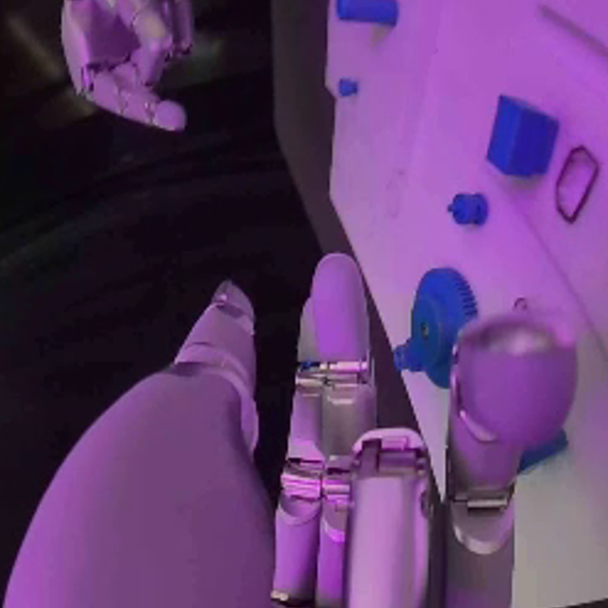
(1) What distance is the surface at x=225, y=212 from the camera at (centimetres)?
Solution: ~88.9 cm
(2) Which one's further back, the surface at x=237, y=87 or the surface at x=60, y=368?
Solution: the surface at x=237, y=87
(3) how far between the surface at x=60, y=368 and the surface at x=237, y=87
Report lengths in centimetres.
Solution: ~83.9 cm
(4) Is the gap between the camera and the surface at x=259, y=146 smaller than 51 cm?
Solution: no
